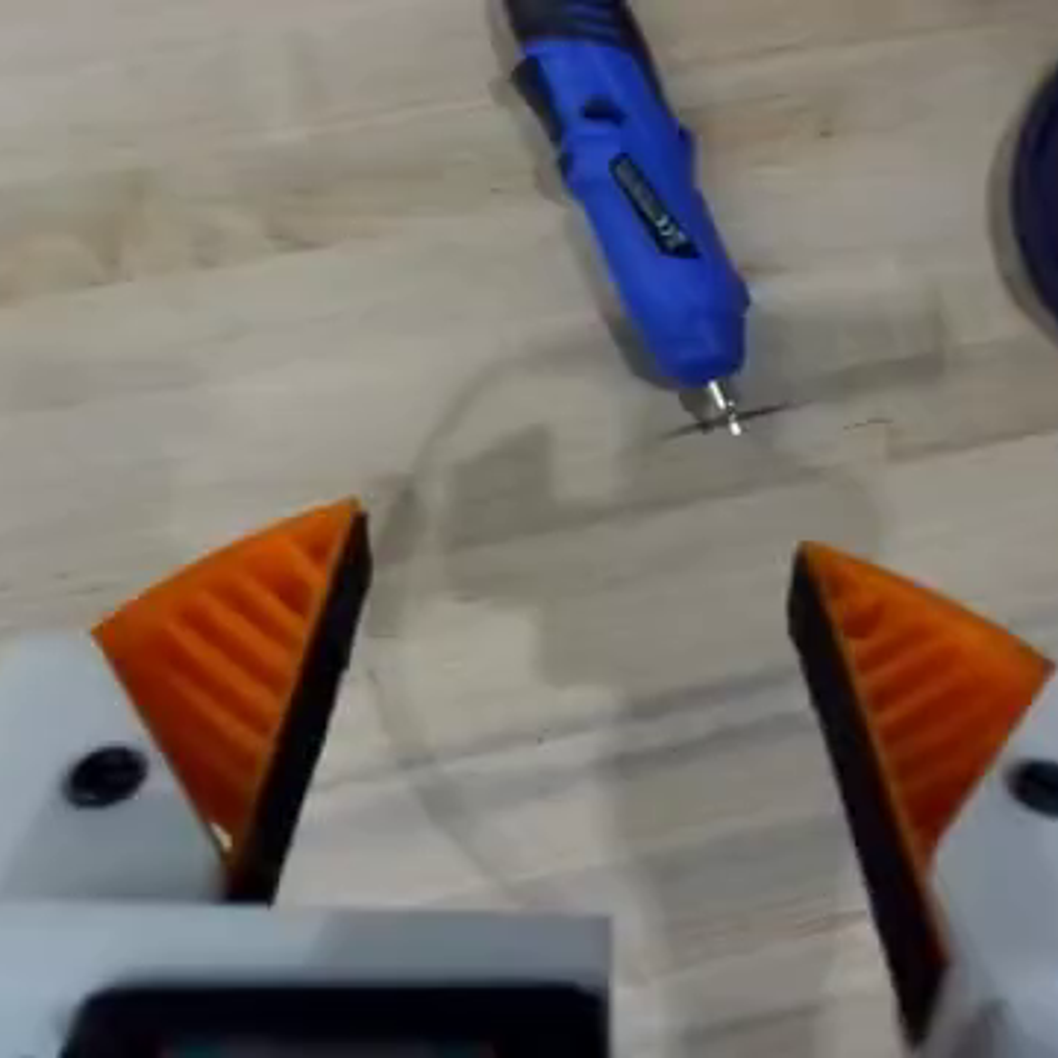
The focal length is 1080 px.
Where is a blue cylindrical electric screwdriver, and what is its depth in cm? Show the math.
Pixel: (586, 77)
Opposite edges: (593, 230), (694, 182)
Span in pixels = √((694 − 593)² + (230 − 182)²) = 112 px
Physical span ≈ 4.4 cm
Distance = focal length × physical span / span in pixels = 1080 × 4.4 / 112 = 42.4 cm
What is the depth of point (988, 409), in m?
0.48
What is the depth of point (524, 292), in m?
0.46
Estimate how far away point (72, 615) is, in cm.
45.1
